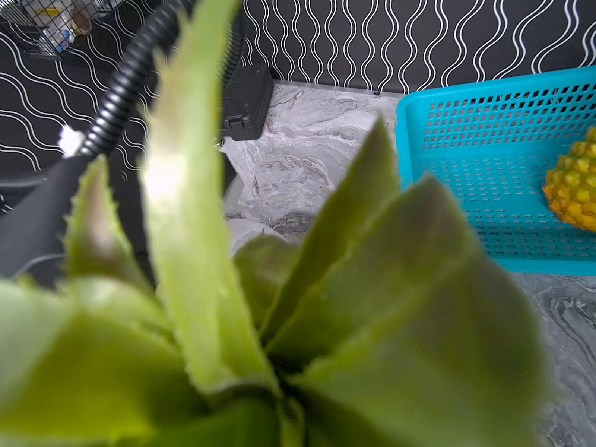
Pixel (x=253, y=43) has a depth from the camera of 63.8 cm.
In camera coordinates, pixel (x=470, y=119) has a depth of 41.8 cm.
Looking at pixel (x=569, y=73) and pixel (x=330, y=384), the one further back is pixel (x=569, y=73).
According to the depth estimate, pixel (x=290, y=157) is 53.8 cm from the camera.
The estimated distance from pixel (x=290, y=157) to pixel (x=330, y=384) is 50.9 cm.
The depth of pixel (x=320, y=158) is 52.0 cm.
